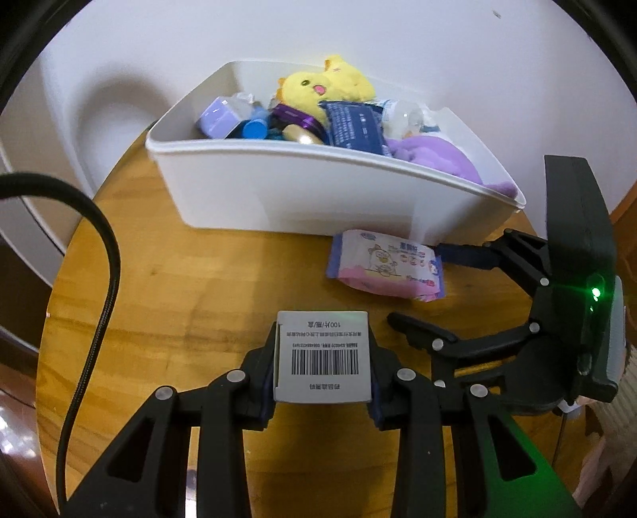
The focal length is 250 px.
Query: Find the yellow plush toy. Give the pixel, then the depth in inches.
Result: column 319, row 82, 8.0 inches
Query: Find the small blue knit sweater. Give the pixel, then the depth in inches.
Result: No small blue knit sweater in view, so I can't say.
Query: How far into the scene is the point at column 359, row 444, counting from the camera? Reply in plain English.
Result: Somewhere near 4.8 inches.
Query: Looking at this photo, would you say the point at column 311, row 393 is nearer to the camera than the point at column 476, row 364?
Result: yes
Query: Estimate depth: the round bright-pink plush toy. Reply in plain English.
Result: I don't see the round bright-pink plush toy anywhere in the frame.
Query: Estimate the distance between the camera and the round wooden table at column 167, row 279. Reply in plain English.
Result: Depth: 5.9 inches.
